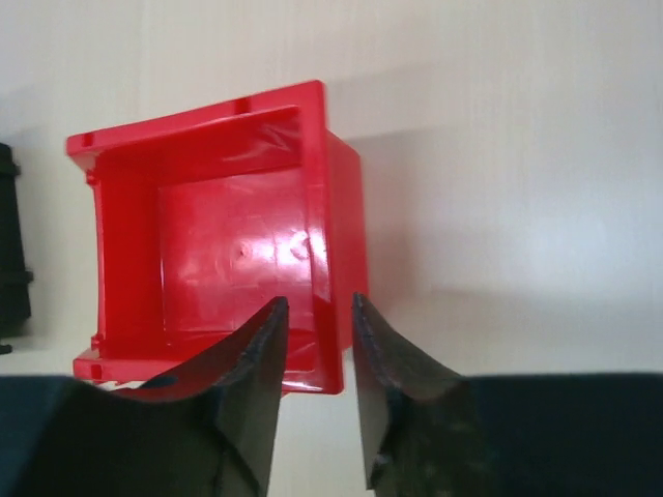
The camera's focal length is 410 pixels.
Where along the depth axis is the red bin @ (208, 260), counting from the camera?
The depth of the red bin @ (208, 260) is 26.2 cm.
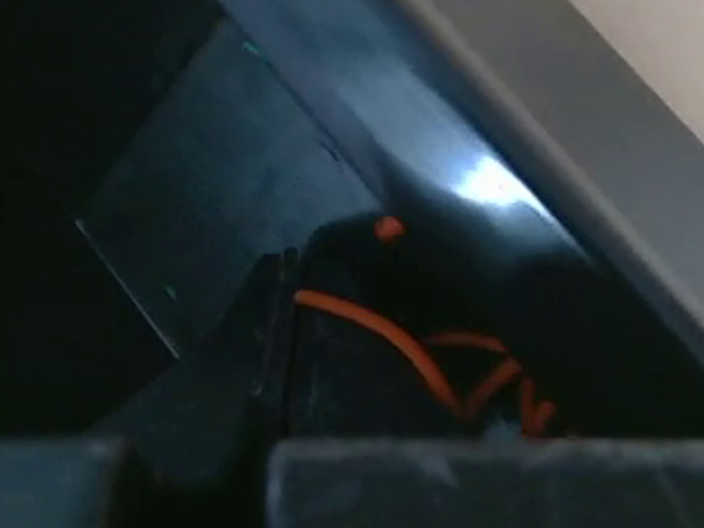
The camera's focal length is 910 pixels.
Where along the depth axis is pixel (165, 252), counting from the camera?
The depth of pixel (165, 252) is 18.9 cm.
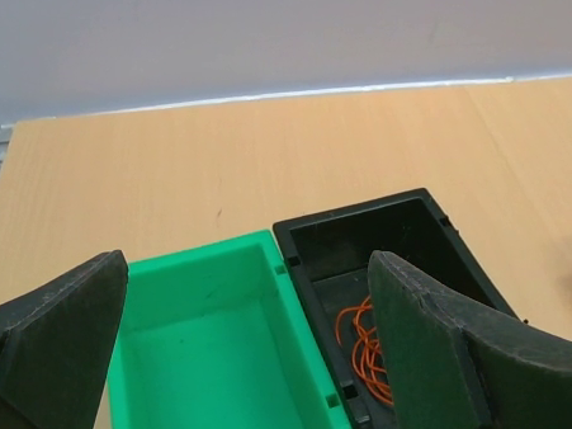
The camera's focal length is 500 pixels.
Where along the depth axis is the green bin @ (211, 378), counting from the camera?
The depth of the green bin @ (211, 378) is 35.2 cm.
